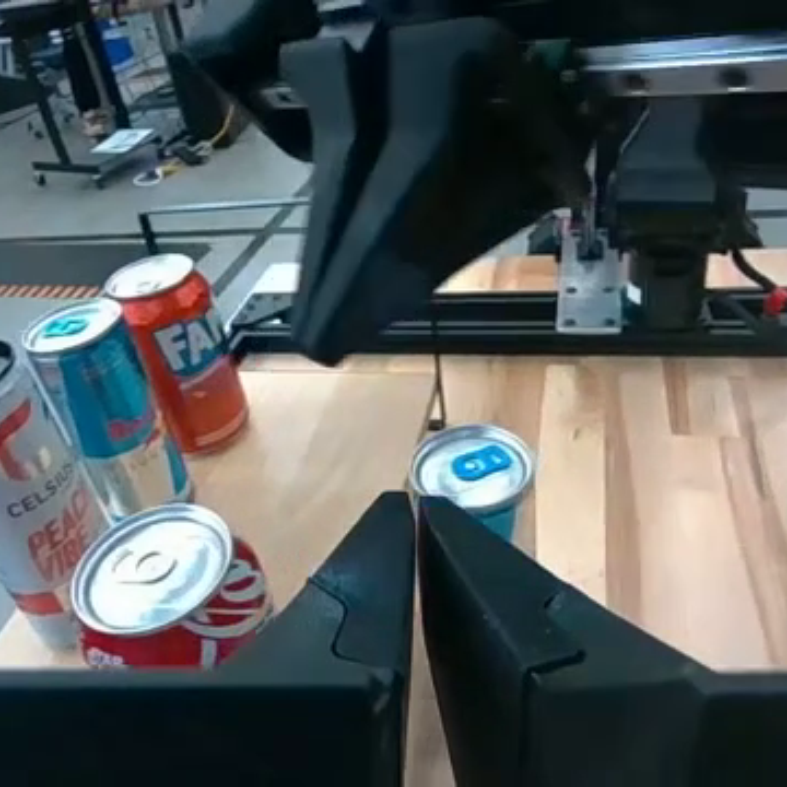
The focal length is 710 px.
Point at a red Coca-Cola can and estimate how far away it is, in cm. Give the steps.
Position in the image: (171, 591)
Opposite edges: (73, 586), (267, 586)
Size in pixels = 267 - 73 = 194 px
Real size ≈ 6.3 cm
Distance = focal length · real size / size in pixels = 710 · 6.3 / 194 = 23.1 cm
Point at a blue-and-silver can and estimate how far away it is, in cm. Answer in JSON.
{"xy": [471, 462], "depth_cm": 29.9}
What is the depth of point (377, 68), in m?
0.175
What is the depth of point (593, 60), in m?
0.151
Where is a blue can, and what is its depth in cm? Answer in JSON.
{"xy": [77, 346], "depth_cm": 34.9}
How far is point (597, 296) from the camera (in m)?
0.600
